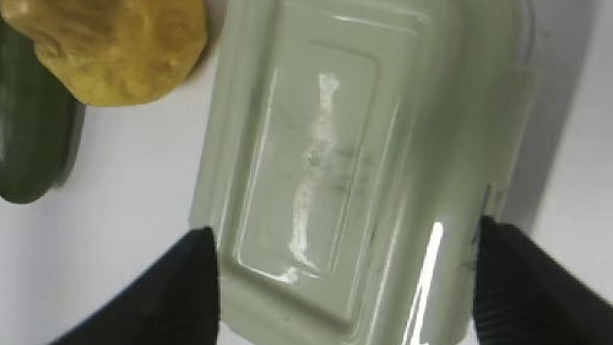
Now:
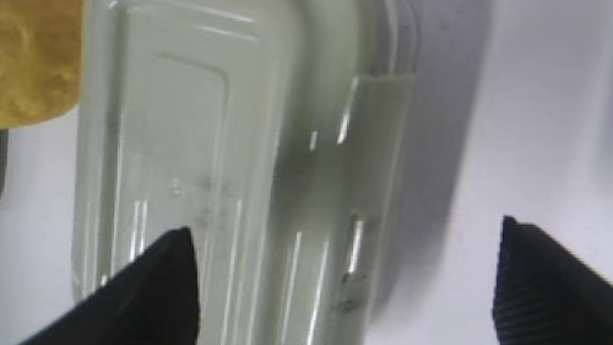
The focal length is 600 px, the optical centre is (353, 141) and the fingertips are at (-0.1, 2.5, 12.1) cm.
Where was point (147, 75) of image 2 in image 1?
[297, 58]
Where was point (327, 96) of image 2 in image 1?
[477, 80]
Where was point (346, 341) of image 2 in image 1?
[467, 297]
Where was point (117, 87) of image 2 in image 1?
[264, 67]
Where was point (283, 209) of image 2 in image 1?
[426, 175]
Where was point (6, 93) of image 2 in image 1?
[119, 74]
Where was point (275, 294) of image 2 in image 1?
[411, 249]
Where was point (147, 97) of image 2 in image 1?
[295, 77]
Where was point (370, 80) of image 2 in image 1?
[516, 68]
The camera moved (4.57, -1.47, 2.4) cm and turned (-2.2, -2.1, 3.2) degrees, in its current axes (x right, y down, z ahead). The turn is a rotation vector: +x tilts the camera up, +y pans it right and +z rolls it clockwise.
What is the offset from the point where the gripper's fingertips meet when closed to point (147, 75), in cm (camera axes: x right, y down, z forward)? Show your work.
Same point in image 1: (297, 58)
Lens distortion: small
Without the rotation = (297, 58) rotated by (2.2, 2.1, -3.2) degrees = (314, 37)
Disparity in x = 314 - 147 = 167 px
Pixels from centre = 314 - 353 = -39 px
Depth = (focal length * move right - pixels from centre * move ahead) / disparity = (600 * 4.57 - (-39) * 2.4) / 167 = (2742 - (-93.6)) / 167 = 2835.6 / 167 = 17.0 cm
Right of the camera = (x - centre x) * depth / focal length = (147 - 353) * 17.0 / 600 = -5.8 cm
Down from the camera = (y - centre y) * depth / focal length = (75 - 141) * 17.0 / 600 = -1.9 cm
Offset = (right, down, depth) - fingertips = (-5.8, -1.9, 17.0) - (-0.1, 2.5, 12.1) = (-5.7, -4.4, 4.9) cm
Between the fingers? no
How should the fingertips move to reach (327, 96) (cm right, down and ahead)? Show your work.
Same point in image 1: (477, 80)
Lens distortion: small
Without the rotation = (477, 80) rotated by (2.2, 2.1, -3.2) degrees = (496, 48)
Disparity in x = 496 - 327 = 169 px
Pixels from centre = 496 - 353 = 143 px
Depth = (focal length * move right - pixels from centre * move ahead) / disparity = (600 * 4.57 - 143 * 2.4) / 169 = (2742 - 343.2) / 169 = 2398.8 / 169 = 14.2 cm
Right of the camera = (x - centre x) * depth / focal length = (327 - 353) * 14.2 / 600 = -0.6 cm
Down from the camera = (y - centre y) * depth / focal length = (96 - 141) * 14.2 / 600 = -1.1 cm
Offset = (right, down, depth) - fingertips = (-0.6, -1.1, 14.2) - (-0.1, 2.5, 12.1) = (-0.5, -3.6, 2.1) cm
Between the fingers? no
